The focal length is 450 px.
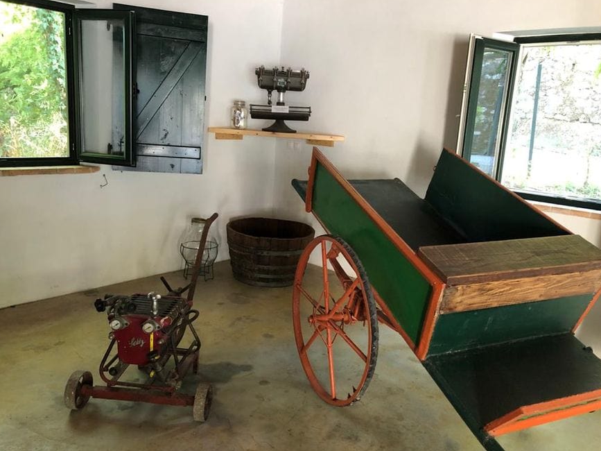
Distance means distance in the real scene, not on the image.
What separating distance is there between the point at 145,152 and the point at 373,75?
76.5 inches

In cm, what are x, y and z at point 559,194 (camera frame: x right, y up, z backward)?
(187, 22, -327)

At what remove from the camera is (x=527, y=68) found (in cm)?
332

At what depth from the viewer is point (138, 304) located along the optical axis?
215cm

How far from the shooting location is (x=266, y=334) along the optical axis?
3.06 metres

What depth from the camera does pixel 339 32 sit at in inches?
153

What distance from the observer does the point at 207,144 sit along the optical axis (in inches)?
157

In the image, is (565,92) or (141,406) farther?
(565,92)

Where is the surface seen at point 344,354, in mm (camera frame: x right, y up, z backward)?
(278, -824, -2888)

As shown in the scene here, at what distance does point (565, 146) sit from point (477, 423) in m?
2.50

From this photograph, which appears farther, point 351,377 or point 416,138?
point 416,138

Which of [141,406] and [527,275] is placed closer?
[527,275]

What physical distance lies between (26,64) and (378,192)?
248cm

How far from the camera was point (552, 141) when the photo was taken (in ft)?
10.8

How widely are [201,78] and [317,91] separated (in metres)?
1.08

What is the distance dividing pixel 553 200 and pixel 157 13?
10.4 ft

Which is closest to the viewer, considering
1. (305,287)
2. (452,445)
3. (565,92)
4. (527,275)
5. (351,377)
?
(527,275)

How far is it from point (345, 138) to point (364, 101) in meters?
0.35

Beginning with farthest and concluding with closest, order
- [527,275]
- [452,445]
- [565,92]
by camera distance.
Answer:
[565,92]
[452,445]
[527,275]

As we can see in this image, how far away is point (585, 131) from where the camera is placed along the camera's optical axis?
3125 millimetres

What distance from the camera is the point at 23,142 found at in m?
3.11

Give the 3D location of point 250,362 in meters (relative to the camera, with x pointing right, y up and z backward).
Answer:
(-0.30, -0.82, -2.70)

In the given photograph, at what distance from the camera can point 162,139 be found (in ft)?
11.6
